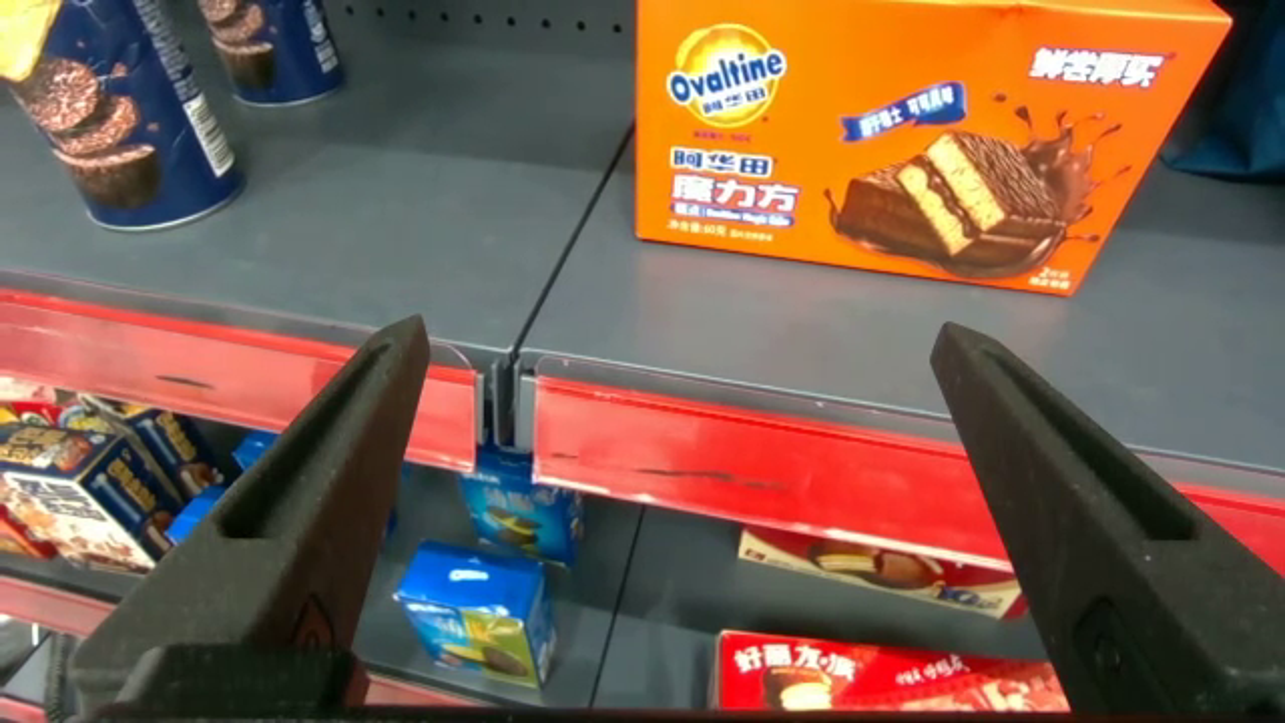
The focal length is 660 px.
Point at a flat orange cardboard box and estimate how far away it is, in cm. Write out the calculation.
Pixel: (924, 133)
Opposite edges: (637, 147), (1159, 147)
Span in the image = 1159 - 637 = 522 px
Real span ≈ 18.7 cm
Depth = focal length × real span / span in the image = 660 × 18.7 / 522 = 23.6 cm
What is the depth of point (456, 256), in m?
0.290
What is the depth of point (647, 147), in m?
0.268
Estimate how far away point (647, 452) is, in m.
0.241
